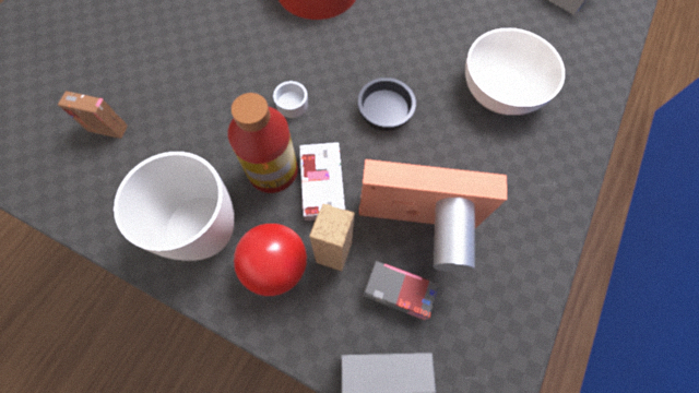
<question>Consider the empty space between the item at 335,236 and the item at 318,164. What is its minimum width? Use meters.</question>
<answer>About 0.02 m</answer>
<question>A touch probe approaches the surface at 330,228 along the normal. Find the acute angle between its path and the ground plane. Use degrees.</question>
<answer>About 90 deg</answer>
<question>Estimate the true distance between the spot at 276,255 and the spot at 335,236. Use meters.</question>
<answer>About 0.06 m</answer>
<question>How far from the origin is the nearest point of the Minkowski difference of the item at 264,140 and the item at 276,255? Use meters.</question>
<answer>About 0.05 m</answer>
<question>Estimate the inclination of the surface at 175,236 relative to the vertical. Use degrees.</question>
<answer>About 89 deg</answer>
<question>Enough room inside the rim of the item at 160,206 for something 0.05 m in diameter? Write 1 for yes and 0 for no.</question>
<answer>1</answer>
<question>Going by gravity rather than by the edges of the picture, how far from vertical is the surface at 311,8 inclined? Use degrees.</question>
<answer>About 0 deg</answer>
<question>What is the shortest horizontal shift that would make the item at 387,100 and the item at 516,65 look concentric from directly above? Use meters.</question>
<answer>About 0.15 m</answer>
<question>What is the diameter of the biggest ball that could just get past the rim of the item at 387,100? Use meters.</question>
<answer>About 0.06 m</answer>
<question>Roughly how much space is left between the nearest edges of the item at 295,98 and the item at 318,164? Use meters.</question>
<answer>About 0.05 m</answer>
